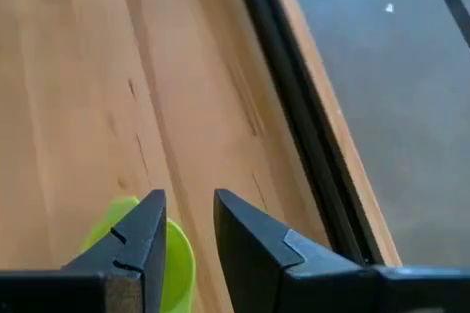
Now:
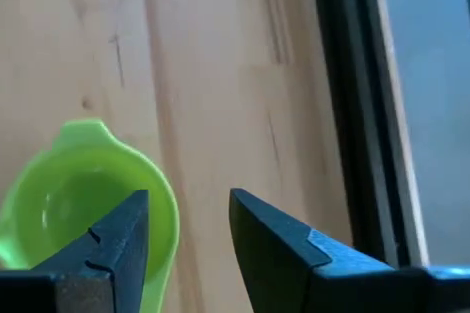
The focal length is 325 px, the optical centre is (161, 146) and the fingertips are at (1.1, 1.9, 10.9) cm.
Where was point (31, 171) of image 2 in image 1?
[95, 235]
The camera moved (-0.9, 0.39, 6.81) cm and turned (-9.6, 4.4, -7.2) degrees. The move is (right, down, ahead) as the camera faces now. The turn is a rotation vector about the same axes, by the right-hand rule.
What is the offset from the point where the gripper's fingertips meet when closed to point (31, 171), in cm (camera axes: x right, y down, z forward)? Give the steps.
In image 1: (95, 235)
Lens distortion: small
With the camera's turn undone = (95, 235) rotated by (9.6, -4.4, 7.2) degrees = (64, 169)
Parallax in x = 64 - 31 = 33 px
Pixels from centre = 64 - 161 = -97 px
Depth = (focal length * move right - pixels from centre * move ahead) / parallax = (325 * (-0.9) - (-97) * 6.81) / 33 = (-292.5 - (-660.57)) / 33 = 368.07 / 33 = 11.2 cm
Right of the camera = (x - centre x) * depth / focal length = (31 - 161) * 11.2 / 325 = -4.5 cm
Down from the camera = (y - centre y) * depth / focal length = (171 - 146) * 11.2 / 325 = 0.9 cm
From the fingertips = (right, down, depth) - fingertips = (-4.5, 0.9, 11.2) - (1.1, 1.9, 10.9) = (-5.6, -1.0, 0.3) cm
Would the fingertips close on that exact spot? no
